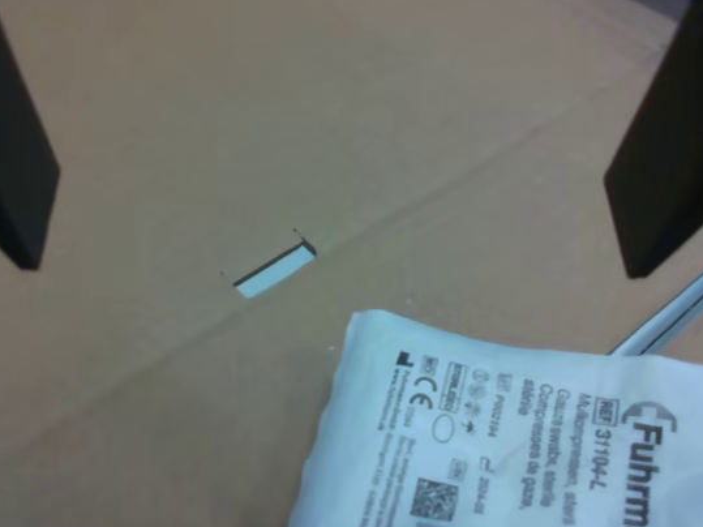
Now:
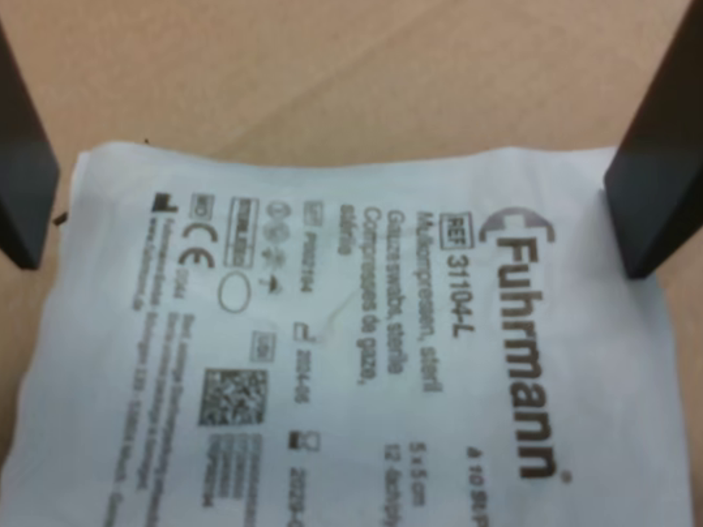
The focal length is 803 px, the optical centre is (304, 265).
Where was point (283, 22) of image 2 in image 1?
[389, 149]
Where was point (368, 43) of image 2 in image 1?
[451, 172]
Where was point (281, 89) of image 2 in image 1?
[389, 201]
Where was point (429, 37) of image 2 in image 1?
[496, 171]
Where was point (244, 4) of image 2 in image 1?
[359, 131]
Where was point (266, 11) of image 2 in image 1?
[376, 138]
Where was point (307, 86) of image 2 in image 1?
[408, 201]
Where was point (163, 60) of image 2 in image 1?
[302, 170]
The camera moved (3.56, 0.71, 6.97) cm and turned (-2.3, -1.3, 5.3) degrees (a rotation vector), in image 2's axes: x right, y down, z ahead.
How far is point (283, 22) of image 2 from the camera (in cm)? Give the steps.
Same point in image 1: (389, 149)
Lens distortion: small
Corrected for the turn = (389, 149) rotated by (2.3, 1.3, -5.3) degrees = (395, 107)
Parallax in x = 395 - 283 = 112 px
Pixels from centre = 395 - 304 = 91 px
Depth = (focal length * move right - pixels from centre * move ahead) / parallax = (803 * 3.56 - 91 * 6.97) / 112 = (2858.68 - 634.27) / 112 = 2224.41 / 112 = 19.9 cm
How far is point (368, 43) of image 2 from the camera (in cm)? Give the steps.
Same point in image 1: (451, 172)
Lens distortion: small
Corrected for the turn = (451, 172) rotated by (2.3, 1.3, -5.3) degrees = (460, 125)
Parallax in x = 460 - 368 = 92 px
Pixels from centre = 460 - 304 = 156 px
Depth = (focal length * move right - pixels from centre * move ahead) / parallax = (803 * 3.56 - 156 * 6.97) / 92 = (2858.68 - 1087.32) / 92 = 1771.36 / 92 = 19.3 cm
